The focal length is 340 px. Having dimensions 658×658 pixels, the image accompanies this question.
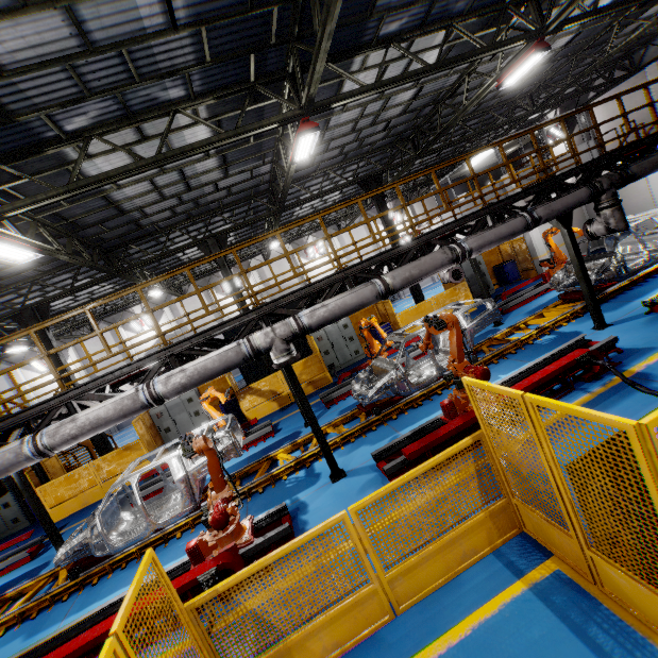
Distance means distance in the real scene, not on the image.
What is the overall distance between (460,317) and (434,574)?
6706 mm

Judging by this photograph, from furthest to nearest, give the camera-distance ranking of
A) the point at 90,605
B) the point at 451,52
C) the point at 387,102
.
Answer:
the point at 387,102
the point at 451,52
the point at 90,605

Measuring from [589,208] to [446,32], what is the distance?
13.5 m

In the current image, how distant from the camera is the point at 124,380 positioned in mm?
7716

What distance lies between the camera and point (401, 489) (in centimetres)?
418

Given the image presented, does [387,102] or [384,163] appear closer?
[387,102]

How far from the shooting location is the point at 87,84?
6.20 metres

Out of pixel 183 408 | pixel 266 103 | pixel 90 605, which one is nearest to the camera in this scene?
pixel 90 605

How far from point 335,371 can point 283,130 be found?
10009mm

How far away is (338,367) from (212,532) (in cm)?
1097

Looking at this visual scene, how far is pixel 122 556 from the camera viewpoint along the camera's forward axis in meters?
7.88

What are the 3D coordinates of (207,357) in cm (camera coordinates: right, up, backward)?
(-233, -55, -651)

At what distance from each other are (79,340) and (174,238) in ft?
37.3

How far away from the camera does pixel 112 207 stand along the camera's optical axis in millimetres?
11018

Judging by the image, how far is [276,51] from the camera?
748cm

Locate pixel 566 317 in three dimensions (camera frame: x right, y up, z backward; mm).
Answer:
(7272, 366, -10538)

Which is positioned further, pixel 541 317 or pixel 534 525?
pixel 541 317

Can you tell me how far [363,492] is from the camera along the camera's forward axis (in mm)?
6757

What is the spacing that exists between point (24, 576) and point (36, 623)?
11.4 ft

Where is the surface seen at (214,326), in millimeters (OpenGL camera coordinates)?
(-2356, 47, -6929)

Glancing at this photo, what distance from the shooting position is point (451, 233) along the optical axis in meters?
9.45

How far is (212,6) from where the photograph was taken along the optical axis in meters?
5.80

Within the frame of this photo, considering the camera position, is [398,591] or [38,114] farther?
[38,114]
